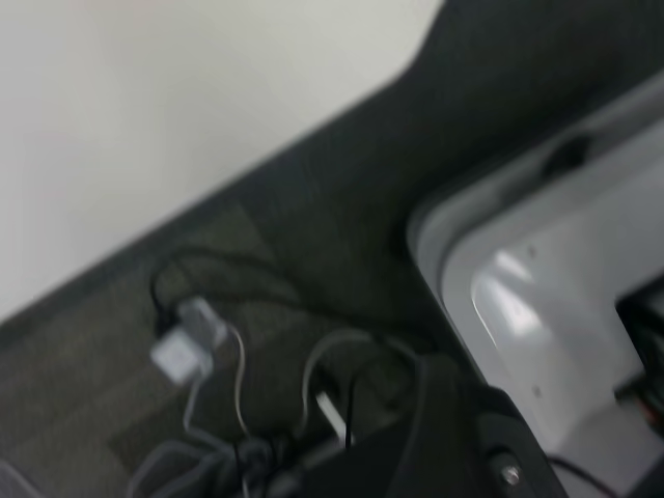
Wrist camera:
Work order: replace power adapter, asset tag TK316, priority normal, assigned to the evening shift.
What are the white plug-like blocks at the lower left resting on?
The dark floor
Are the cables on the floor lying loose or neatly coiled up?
The cables are lying loose in a tangle.
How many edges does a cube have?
Twelve edges
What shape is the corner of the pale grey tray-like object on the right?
Rounded
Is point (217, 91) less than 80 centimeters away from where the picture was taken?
Yes.
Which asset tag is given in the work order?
The asset tag is TK316.
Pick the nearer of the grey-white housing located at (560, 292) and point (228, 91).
Point (228, 91).
